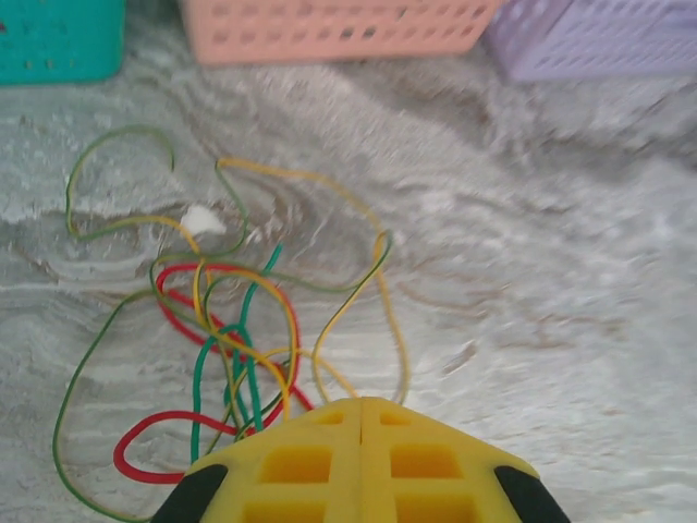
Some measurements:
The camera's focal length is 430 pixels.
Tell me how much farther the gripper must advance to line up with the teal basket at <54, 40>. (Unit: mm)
139 mm forward.

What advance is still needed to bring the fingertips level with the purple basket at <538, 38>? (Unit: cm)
Around 23.9 cm to go.

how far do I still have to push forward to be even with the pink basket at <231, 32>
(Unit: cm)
I'd say 18.6 cm.

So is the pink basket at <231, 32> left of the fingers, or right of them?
Looks like left.

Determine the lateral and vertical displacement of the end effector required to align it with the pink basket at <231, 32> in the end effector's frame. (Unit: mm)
Go 69 mm left and 85 mm up.

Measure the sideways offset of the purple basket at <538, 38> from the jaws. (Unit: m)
That's 0.114 m right.

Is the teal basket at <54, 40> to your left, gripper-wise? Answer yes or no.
Yes

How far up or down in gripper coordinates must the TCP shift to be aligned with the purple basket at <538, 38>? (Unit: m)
The gripper should go 0.084 m up.

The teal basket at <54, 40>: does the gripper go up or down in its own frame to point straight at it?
You'd move up.

